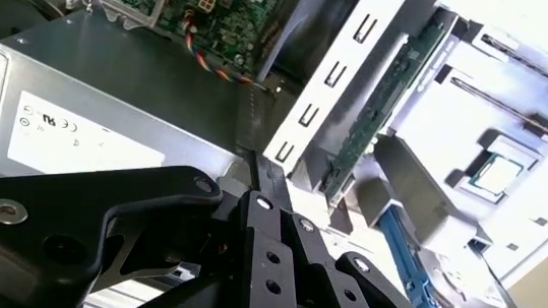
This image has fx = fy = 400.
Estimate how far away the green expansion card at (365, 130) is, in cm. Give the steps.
True size ≈ 14.9 cm
Edges: (325, 193), (437, 20)
Size in pixels = √((437 − 325)² + (193 − 20)²) = 206 px
Depth = focal length × true size ÷ size in pixels = 400 × 14.9 ÷ 206 = 28.9 cm
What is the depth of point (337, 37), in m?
0.172
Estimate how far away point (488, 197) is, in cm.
39.6
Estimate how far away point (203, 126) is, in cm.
22.8
